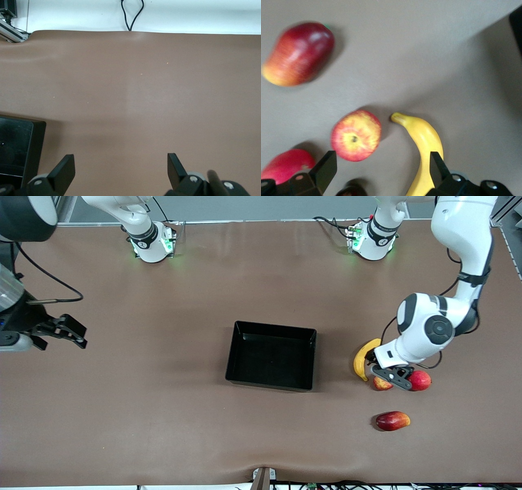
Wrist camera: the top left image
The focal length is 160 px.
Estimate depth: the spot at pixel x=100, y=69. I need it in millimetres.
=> Roughly 629 millimetres
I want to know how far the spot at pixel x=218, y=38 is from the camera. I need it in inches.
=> Roughly 25.2 inches
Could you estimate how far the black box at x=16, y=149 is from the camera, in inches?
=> Roughly 23.2 inches
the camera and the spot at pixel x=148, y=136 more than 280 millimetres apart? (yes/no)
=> Yes
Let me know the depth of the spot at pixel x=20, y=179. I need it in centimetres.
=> Roughly 57.3 centimetres
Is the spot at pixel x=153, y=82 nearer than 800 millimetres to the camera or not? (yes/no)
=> Yes
